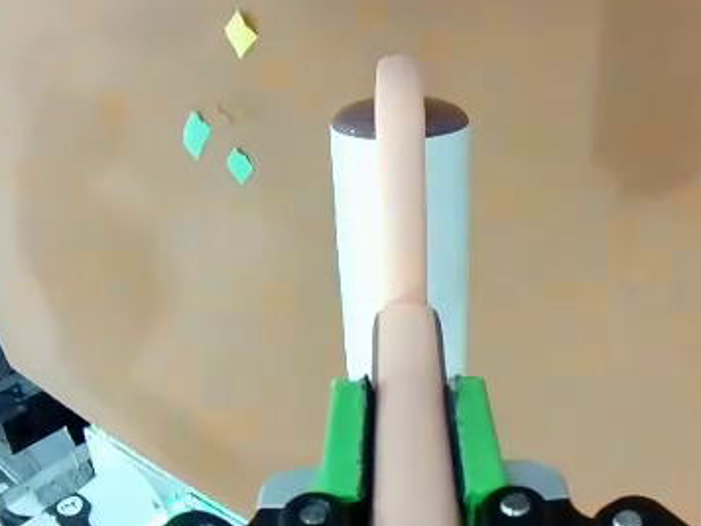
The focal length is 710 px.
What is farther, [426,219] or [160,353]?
[160,353]

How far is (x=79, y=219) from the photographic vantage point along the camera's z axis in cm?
65.2

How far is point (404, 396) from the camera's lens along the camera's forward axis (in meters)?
0.14

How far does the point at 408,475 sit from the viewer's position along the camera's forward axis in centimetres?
12.7

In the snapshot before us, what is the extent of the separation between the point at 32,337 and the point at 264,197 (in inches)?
20.59

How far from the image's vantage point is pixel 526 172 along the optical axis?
1.108ft

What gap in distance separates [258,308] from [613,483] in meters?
0.27

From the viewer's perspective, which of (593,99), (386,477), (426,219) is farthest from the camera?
(593,99)

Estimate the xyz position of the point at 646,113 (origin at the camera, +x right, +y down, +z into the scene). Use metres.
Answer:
(0.128, -0.066, 0.288)

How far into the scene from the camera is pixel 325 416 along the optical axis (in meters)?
0.50

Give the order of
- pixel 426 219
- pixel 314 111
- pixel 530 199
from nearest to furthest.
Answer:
pixel 426 219
pixel 530 199
pixel 314 111

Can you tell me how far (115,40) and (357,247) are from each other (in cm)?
44.5

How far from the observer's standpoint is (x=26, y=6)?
0.62 meters

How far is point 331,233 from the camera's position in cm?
43.6

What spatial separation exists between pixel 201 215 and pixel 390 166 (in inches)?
14.98

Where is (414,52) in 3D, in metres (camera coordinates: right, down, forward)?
(0.032, -0.110, 0.359)

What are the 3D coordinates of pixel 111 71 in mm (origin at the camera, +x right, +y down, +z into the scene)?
(-198, -155, 548)

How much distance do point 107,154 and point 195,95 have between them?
0.14 m

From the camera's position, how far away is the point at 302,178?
43.9 cm

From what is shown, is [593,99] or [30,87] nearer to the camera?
[593,99]

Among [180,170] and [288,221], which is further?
[180,170]

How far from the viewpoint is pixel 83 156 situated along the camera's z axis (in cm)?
61.7

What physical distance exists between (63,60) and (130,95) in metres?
0.12
